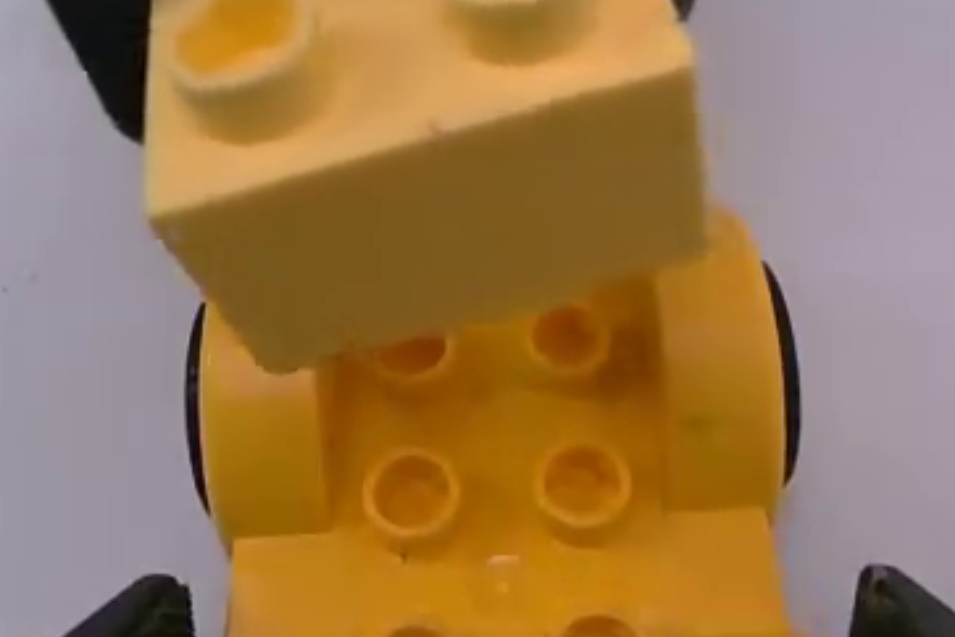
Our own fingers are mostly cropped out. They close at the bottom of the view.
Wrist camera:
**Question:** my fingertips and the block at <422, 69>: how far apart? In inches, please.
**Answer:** 2.2 inches.

